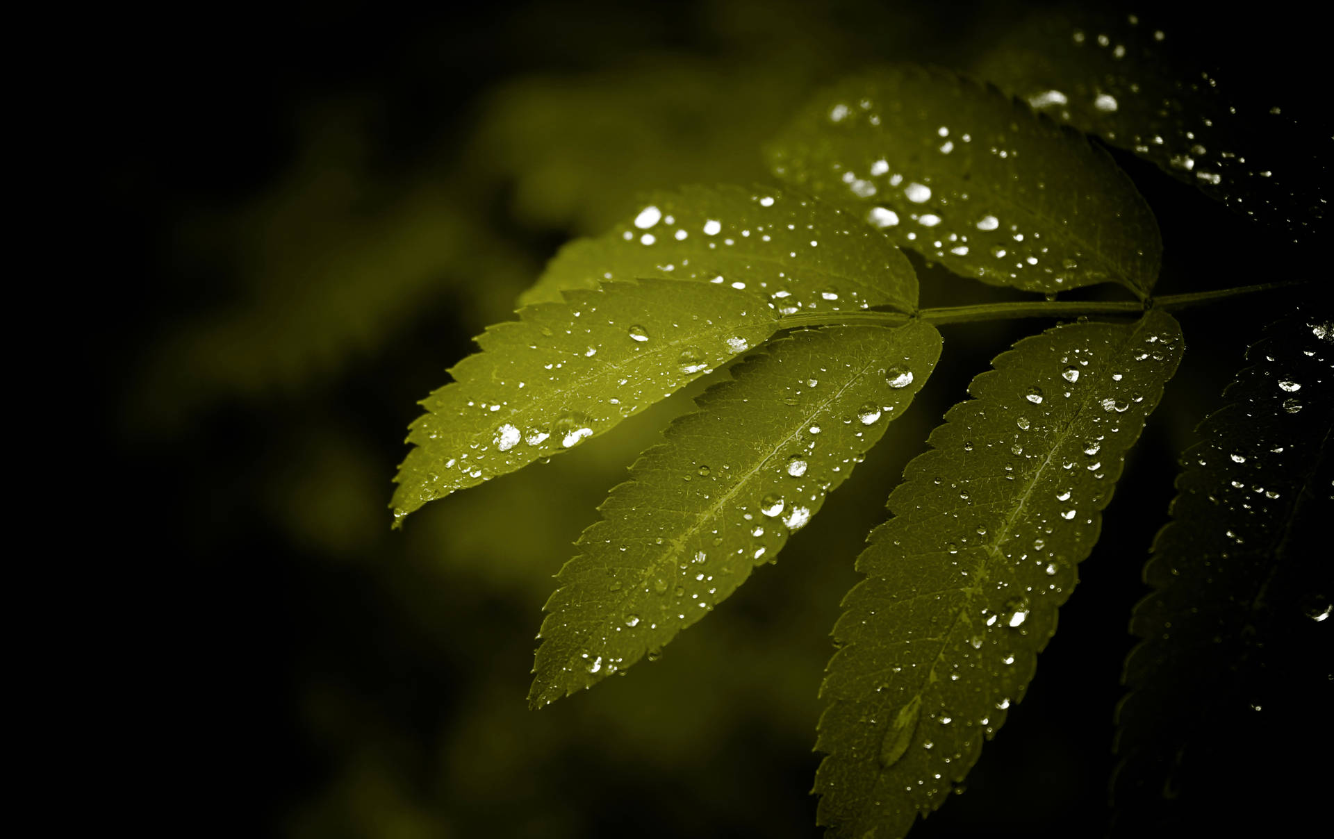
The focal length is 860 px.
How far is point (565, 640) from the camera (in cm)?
6.3
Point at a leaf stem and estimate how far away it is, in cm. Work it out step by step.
Pixel: (1026, 308)
Opposite edges: (786, 324), (1298, 285)
Span in the image = sqrt((1298 - 786)**2 + (324 - 285)**2) = 513 px
Actual span ~ 4.4 cm
Distance = focal length * actual span / span in the image = 860 * 4.4 / 513 = 7.4 cm
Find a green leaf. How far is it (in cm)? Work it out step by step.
Pixel: (725, 494)
Opposite edges: (529, 698), (920, 321)
Span in the image = sqrt((920 - 529)**2 + (698 - 321)**2) = 543 px
Actual span ~ 4.1 cm
Distance = focal length * actual span / span in the image = 860 * 4.1 / 543 = 6.5 cm
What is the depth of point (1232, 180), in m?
0.071
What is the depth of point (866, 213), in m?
0.080
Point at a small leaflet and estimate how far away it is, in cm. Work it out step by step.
Pixel: (980, 567)
Opposite edges: (835, 831), (1151, 311)
Span in the image = sqrt((1151 - 835)**2 + (831 - 311)**2) = 608 px
Actual span ~ 4.4 cm
Distance = focal length * actual span / span in the image = 860 * 4.4 / 608 = 6.2 cm
